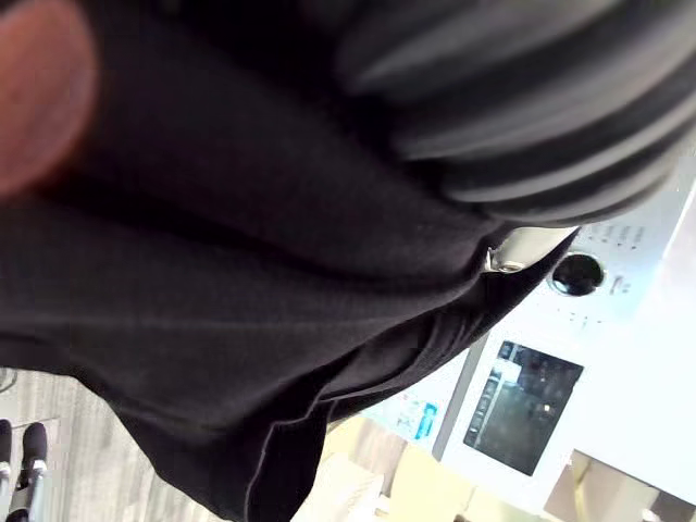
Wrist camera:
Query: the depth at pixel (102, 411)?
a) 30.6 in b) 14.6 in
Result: a) 30.6 in
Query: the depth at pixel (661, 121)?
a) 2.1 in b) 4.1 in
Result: a) 2.1 in
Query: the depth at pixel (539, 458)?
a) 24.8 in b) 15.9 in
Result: b) 15.9 in
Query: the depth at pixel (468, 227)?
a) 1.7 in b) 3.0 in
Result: b) 3.0 in
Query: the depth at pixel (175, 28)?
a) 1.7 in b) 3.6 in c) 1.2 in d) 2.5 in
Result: a) 1.7 in
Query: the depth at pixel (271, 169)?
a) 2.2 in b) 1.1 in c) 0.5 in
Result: a) 2.2 in
